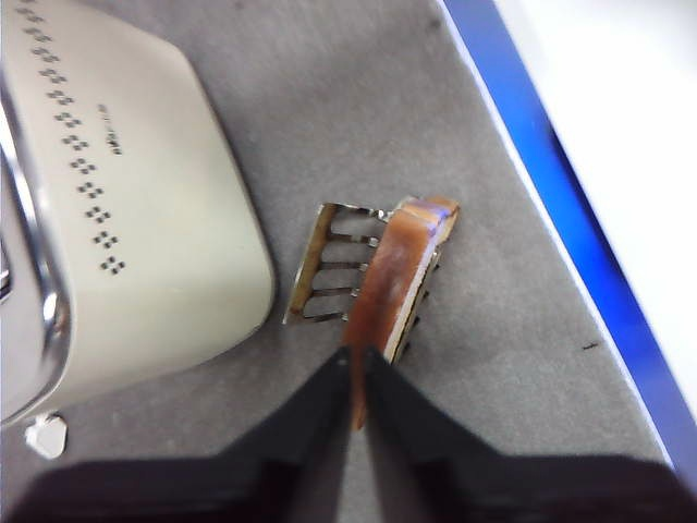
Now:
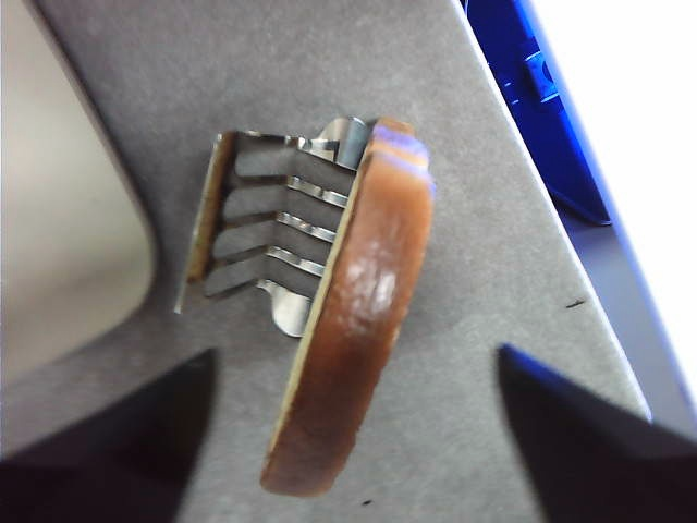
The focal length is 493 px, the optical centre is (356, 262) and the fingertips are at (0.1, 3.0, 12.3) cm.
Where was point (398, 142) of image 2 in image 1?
[423, 206]
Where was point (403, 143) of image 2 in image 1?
[428, 207]
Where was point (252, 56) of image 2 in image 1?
[352, 155]
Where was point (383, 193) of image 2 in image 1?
[397, 231]
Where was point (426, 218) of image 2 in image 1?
[426, 248]
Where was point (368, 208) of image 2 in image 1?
[387, 239]
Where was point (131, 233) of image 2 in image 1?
[259, 273]
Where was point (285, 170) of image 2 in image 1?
[368, 233]
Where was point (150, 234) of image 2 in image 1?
[273, 276]
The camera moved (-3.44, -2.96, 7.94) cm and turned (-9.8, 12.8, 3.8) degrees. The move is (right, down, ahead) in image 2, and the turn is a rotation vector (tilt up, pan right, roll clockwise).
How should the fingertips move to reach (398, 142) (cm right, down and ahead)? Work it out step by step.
Same point in image 1: (423, 206)
Lens distortion: small
Without the rotation = (423, 206) rotated by (9.8, -12.8, -3.8) degrees = (306, 117)
Parallax in x = 306 - 398 = -92 px
Pixels from centre = 306 - 356 = -50 px
Depth = (focal length × move right - pixels from centre × move ahead) / parallax = (493 × (-3.44) - (-50) × 7.94) / (-92) = (-1695.92 - (-397)) / (-92) = -1298.92 / (-92) = 14.1 cm
Right of the camera = (x - centre x) × depth / focal length = (398 - 356) × 14.1 / 493 = 1.2 cm
Down from the camera = (y - centre y) × depth / focal length = (142 - 262) × 14.1 / 493 = -3.4 cm
Offset = (right, down, depth) - fingertips = (1.2, -3.4, 14.1) - (0.1, 3.0, 12.3) = (1.1, -6.4, 1.8) cm
Between the fingers? no
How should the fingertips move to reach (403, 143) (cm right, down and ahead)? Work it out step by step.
Same point in image 1: (428, 207)
Lens distortion: small
Without the rotation = (428, 207) rotated by (9.8, -12.8, -3.8) degrees = (311, 118)
Parallax in x = 311 - 403 = -92 px
Pixels from centre = 311 - 356 = -45 px
Depth = (focal length × move right - pixels from centre × move ahead) / parallax = (493 × (-3.44) - (-45) × 7.94) / (-92) = (-1695.92 - (-357.3)) / (-92) = -1338.62 / (-92) = 14.6 cm
Right of the camera = (x - centre x) × depth / focal length = (403 - 356) × 14.6 / 493 = 1.4 cm
Down from the camera = (y - centre y) × depth / focal length = (143 - 262) × 14.6 / 493 = -3.5 cm
Offset = (right, down, depth) - fingertips = (1.4, -3.5, 14.6) - (0.1, 3.0, 12.3) = (1.3, -6.5, 2.3) cm
Between the fingers? no
